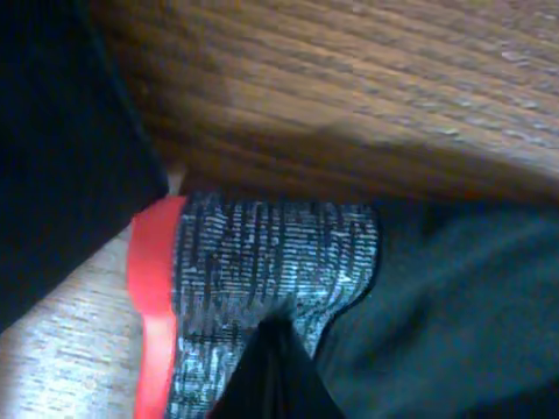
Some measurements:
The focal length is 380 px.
Q: How far from the camera would you say the spot at pixel 112,331 is?
A: 0.105 meters.
Q: What's the z-distance of the spot at pixel 188,120 from the camera?
A: 0.081 meters.
Q: please estimate depth for the spot at pixel 431,61
A: 0.075 meters.
Q: What depth would a depth sensor at the camera report for the spot at pixel 13,163?
A: 0.062 meters.
Q: In three-dimensional space, how far apart are the spot at pixel 431,61 and the spot at pixel 386,222?
A: 0.034 meters.
Q: The spot at pixel 56,121 — depth?
A: 0.065 meters.
